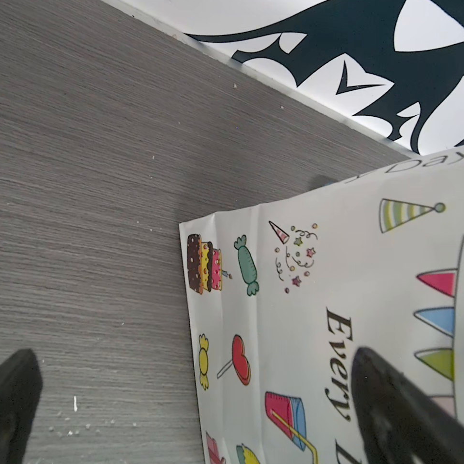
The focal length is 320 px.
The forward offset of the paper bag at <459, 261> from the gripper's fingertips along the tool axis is 4.2 cm.
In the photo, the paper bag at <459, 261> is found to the right of the gripper.
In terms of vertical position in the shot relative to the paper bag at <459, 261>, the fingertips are further down.
